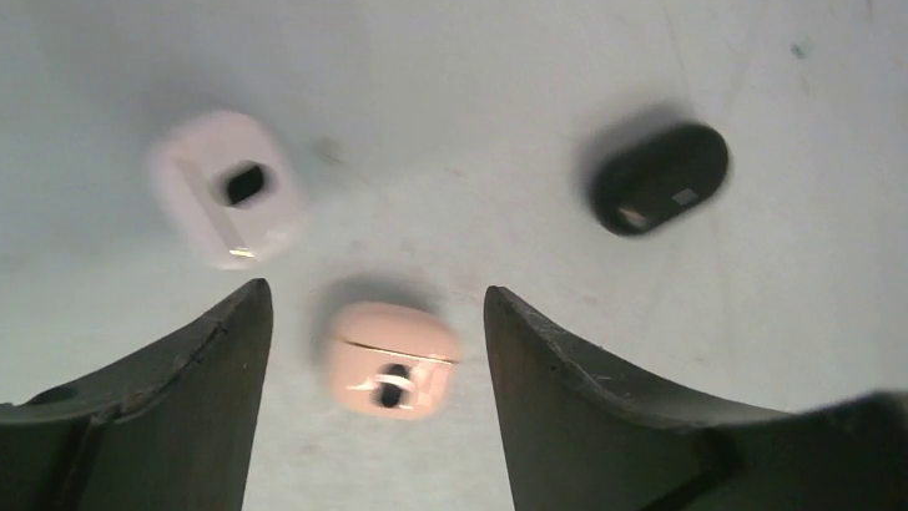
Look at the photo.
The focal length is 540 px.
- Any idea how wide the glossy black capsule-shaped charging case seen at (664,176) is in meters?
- 0.034 m
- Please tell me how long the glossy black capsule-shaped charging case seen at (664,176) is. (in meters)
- 0.064 m
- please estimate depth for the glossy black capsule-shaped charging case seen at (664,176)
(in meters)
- 0.223 m
